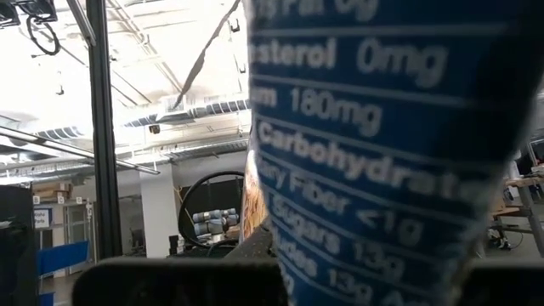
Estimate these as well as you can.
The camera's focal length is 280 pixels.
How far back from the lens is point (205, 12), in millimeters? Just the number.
2623
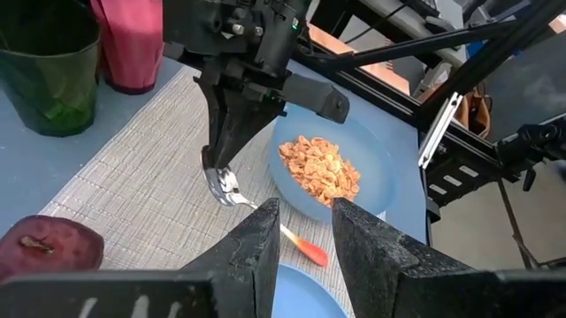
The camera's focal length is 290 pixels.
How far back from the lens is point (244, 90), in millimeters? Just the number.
231
